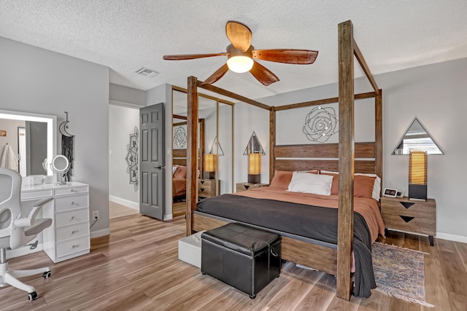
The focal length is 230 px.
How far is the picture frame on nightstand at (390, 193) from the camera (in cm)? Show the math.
Edges: (383, 191), (397, 193)
True size ≈ 20.9 cm
Size in pixels = √((397 - 383)² + (193 - 191)²) = 14 px
Depth = focal length × true size / size in pixels = 230 × 20.9 / 14 = 343.4 cm
